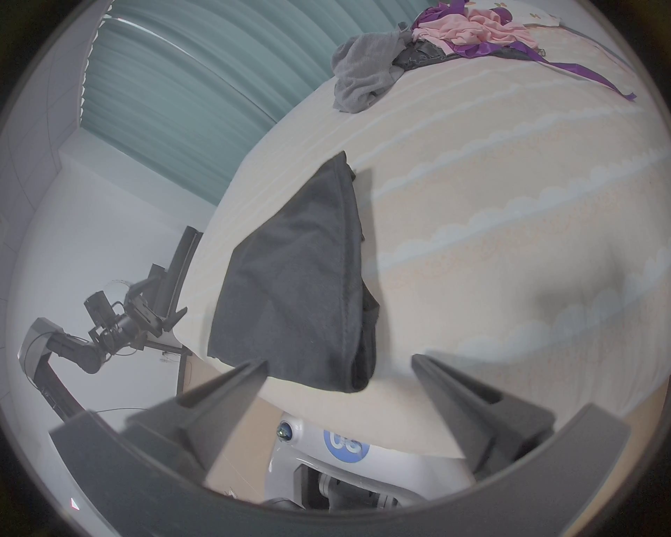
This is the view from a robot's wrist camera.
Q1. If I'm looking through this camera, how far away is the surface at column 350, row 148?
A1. 240 mm

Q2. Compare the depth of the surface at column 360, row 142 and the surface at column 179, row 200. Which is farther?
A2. the surface at column 179, row 200

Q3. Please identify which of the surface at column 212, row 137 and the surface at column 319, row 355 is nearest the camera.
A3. the surface at column 319, row 355

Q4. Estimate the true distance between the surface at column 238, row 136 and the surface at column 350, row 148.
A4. 1814 mm

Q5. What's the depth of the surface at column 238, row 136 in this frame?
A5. 1353 mm

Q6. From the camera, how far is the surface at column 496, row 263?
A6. 87 mm

